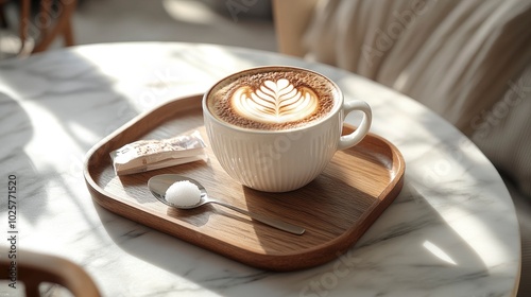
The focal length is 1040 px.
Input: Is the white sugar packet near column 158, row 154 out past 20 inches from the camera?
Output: Yes.
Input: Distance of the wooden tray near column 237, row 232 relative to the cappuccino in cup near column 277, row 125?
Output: 3.4 inches.
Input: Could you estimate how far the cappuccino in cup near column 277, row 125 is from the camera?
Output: 30.8 inches.
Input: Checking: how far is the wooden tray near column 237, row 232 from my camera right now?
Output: 30.6 inches.
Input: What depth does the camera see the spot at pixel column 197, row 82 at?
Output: 38.7 inches.
